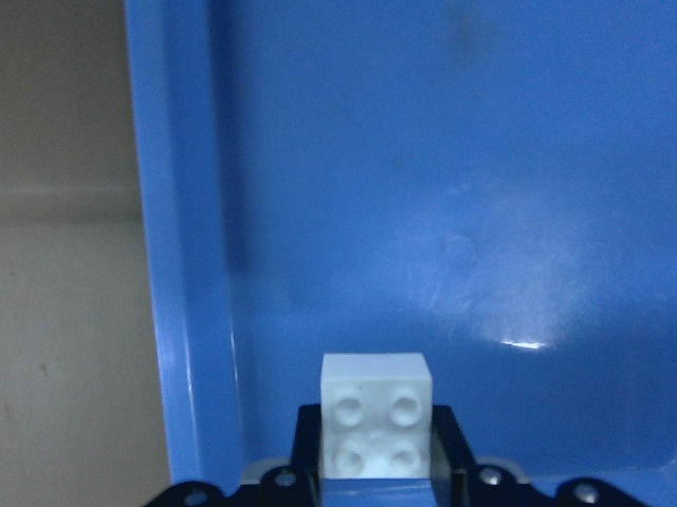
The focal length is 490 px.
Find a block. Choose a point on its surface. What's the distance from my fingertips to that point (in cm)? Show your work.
Where the fingertips would meet: pixel (379, 431), depth ≈ 16.0 cm
Block: pixel (377, 395), depth ≈ 14.5 cm
Ahead = object depth - fingertip depth = 14.5 - 16.0 = -1.5 cm
Right of the fingertips ≈ -0.2 cm
Down from the fingertips ≈ -1.6 cm
Distance = √(ahead² + right² + down²) = √((-1.5)² + (-0.2)² + (-1.6)²) = 2.2 cm
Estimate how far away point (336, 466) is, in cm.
14.7
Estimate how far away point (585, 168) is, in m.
0.21
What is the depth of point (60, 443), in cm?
23.0
